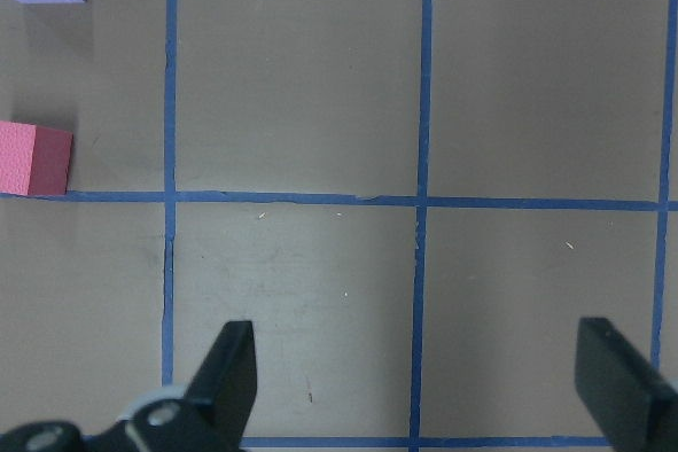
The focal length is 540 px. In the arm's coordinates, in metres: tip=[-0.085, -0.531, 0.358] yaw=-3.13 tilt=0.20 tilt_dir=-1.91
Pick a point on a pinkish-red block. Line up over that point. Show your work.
Pinkish-red block: pixel (34, 152)
Spot straight below the gripper: (371, 234)
Gap right in the picture ≈ -0.283 m
Gap up in the picture ≈ 0.079 m
Picture right, in the arm's axes = (cos(yaw), sin(yaw)) = (cos(-3.13), sin(-3.13)) = (-1.000, -0.012)
Picture up, in the arm's axes = (-sin(yaw), cos(yaw)) = (0.012, -1.000)
Move = gap right × picture right + gap up × picture up = -0.283 × (-1.000, -0.012) + 0.079 × (0.012, -1.000) = (0.284, -0.076) m
Target = tip + move = (-0.085, -0.531) + (0.284, -0.076) = (0.199, -0.607) m
Distance to move = √(0.284² + (-0.076)²) = 0.294 m
Lined up to begin with (within 0.02 m)? 0.294 ≥ 0.02, so no
